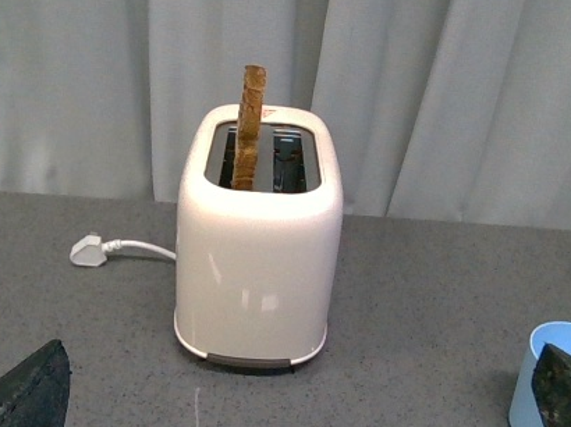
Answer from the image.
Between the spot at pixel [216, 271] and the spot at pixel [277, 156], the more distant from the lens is the spot at pixel [277, 156].
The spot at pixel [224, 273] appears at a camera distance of 42.1 cm.
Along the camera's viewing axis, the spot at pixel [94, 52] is 64.2 cm out.
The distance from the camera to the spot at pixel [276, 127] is 53.6 cm.
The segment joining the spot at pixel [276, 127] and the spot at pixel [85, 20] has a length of 26.7 cm.
